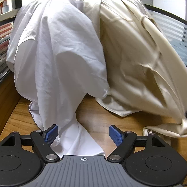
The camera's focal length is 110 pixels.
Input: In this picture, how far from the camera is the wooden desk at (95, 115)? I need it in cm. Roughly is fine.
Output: 34 cm from the camera.
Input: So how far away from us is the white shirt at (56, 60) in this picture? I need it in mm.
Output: The depth is 188 mm.
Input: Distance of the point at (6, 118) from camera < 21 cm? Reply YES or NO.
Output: NO
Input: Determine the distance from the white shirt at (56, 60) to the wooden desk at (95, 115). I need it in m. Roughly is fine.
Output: Estimated: 0.22 m.
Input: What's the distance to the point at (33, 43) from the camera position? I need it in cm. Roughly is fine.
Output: Roughly 17 cm.
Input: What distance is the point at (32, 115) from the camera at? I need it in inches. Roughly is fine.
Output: Somewhere near 13 in.
